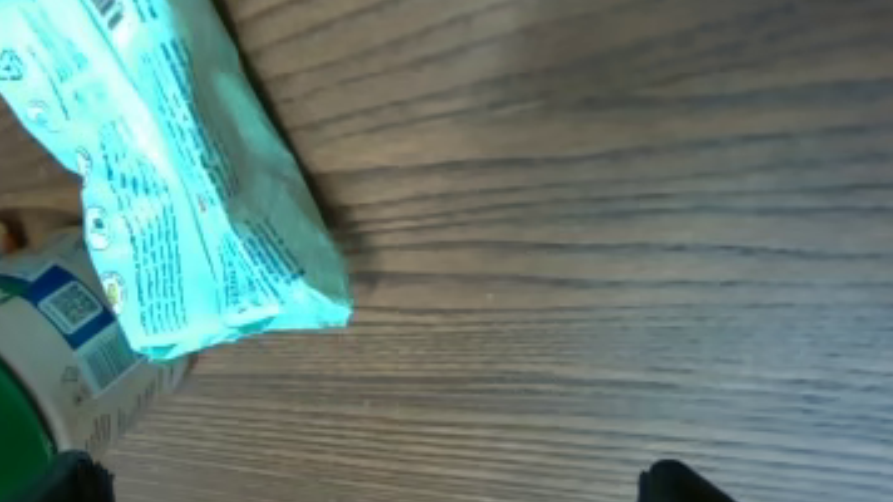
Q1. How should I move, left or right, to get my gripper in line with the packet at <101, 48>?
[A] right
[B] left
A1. B

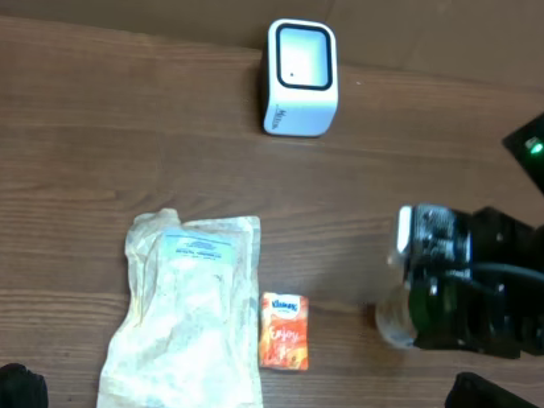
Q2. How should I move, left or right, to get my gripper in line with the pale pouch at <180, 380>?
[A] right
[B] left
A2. B

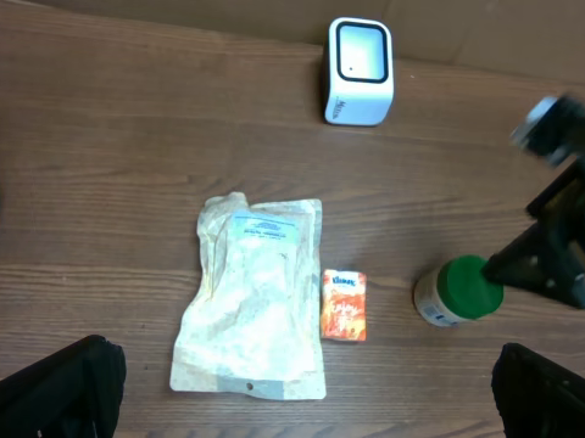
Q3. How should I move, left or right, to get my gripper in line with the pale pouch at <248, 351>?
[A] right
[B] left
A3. B

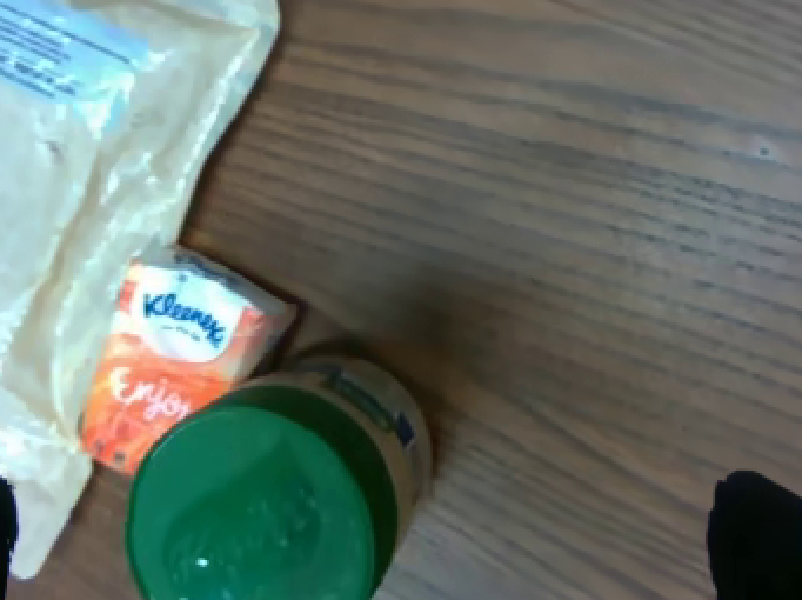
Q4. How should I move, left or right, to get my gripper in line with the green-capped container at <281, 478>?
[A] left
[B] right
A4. A

